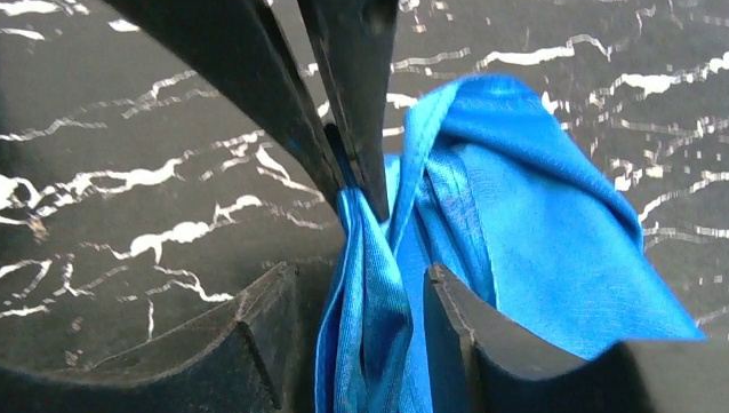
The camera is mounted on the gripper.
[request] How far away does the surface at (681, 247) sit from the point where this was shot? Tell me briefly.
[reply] I'd estimate 0.209 meters.
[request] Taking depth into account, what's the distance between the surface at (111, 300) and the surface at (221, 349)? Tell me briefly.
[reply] Roughly 0.118 meters.
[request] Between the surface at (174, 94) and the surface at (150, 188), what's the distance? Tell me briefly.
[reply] It's about 0.056 meters.
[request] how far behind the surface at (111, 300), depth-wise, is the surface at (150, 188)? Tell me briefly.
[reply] 0.029 meters farther.
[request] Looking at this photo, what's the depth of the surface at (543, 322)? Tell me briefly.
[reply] The surface at (543, 322) sits about 0.174 meters away.
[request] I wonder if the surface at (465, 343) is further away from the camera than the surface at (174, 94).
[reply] No.
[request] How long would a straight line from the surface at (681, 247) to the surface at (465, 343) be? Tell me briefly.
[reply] It's about 0.175 meters.
